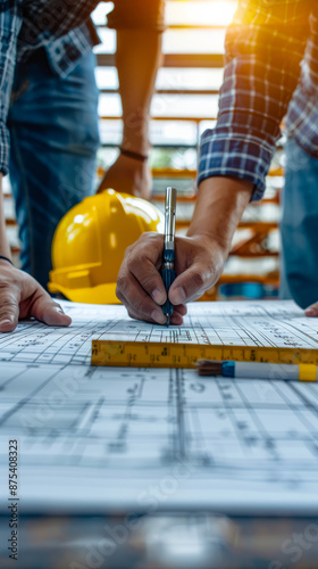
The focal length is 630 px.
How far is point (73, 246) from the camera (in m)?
1.025
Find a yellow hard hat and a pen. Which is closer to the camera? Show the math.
Yellow hard hat: at (98, 245), depth ≈ 101.4 cm
Pen: at (169, 248), depth ≈ 76.2 cm
Compare the depths: 76.2 < 101.4
Answer: pen
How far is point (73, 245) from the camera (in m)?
1.026
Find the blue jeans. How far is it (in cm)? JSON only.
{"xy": [51, 151], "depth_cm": 116.6}
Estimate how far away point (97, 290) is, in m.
1.035
